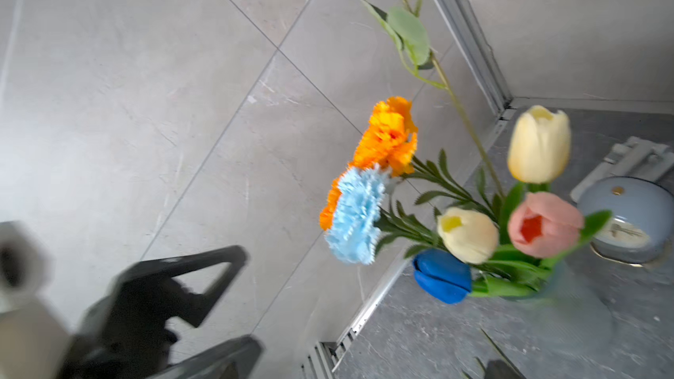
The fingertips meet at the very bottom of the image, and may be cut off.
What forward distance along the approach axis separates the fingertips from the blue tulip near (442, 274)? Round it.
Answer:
Approx. 0.08 m
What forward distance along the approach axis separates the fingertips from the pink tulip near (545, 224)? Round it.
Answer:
Approx. 0.06 m
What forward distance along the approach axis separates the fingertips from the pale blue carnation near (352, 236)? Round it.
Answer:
Approx. 0.09 m
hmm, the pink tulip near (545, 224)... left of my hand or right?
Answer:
Right
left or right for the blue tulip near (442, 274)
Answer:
Right
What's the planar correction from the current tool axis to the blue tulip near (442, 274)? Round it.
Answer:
Right: 0.05 m, then down: 0.02 m
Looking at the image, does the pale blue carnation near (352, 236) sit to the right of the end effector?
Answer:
No
